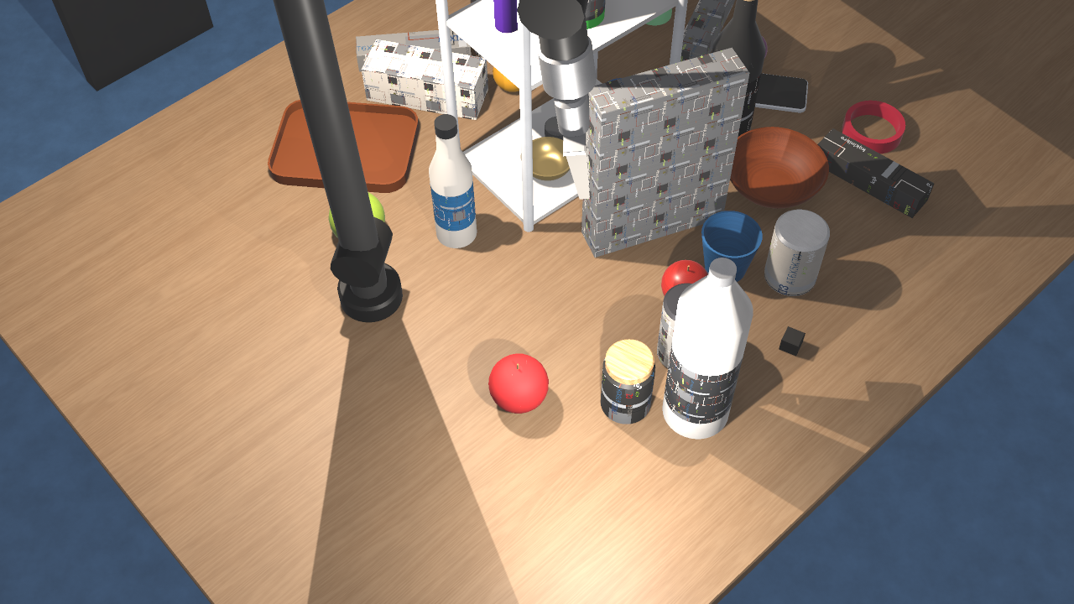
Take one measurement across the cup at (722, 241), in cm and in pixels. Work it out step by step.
True size ≈ 7.9 cm
Endpoints: (702, 236), (756, 252)
Apparent size = √((756 − 702)² + (252 − 236)²) = 56 px
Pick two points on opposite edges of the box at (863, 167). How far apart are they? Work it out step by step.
True size ≈ 18.0 cm
Endpoints: (818, 143), (925, 201)
Apparent size = √((925 − 818)² + (201 − 143)²) = 122 px
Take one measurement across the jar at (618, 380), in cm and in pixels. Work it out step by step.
True size ≈ 6.4 cm
Endpoints: (601, 379), (652, 383)
Apparent size = √((652 − 601)² + (383 − 379)²) = 51 px
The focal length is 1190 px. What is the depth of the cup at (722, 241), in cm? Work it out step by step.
Depth = focal length × true size ÷ apparent size = 1190 × 7.9 ÷ 56 = 167.9 cm
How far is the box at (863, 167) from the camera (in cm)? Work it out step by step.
Depth = focal length × true size ÷ apparent size = 1190 × 18.0 ÷ 122 = 175.6 cm
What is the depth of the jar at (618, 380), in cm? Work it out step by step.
Depth = focal length × true size ÷ apparent size = 1190 × 6.4 ÷ 51 = 149.3 cm
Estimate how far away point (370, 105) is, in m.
1.887
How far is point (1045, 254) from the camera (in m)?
1.726
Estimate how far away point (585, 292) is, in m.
1.694
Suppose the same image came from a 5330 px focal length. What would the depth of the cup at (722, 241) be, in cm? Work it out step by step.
Depth = focal length × true size ÷ apparent size = 5330 × 7.9 ÷ 56 = 751.9 cm
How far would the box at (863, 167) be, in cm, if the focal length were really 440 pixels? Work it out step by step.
Depth = focal length × true size ÷ apparent size = 440 × 18.0 ÷ 122 = 64.9 cm
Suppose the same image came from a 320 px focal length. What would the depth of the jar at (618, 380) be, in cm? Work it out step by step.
Depth = focal length × true size ÷ apparent size = 320 × 6.4 ÷ 51 = 40.2 cm
